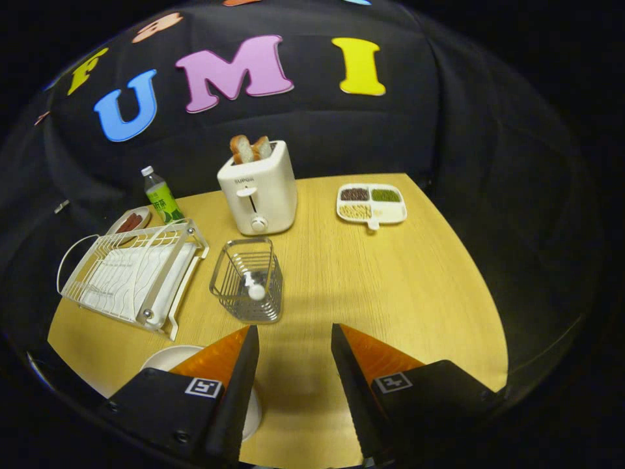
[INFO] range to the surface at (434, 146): 0.660 m
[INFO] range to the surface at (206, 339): 0.255 m
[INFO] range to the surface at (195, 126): 0.535 m
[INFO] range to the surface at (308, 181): 0.626 m
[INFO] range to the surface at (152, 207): 0.661 m
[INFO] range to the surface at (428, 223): 0.414 m
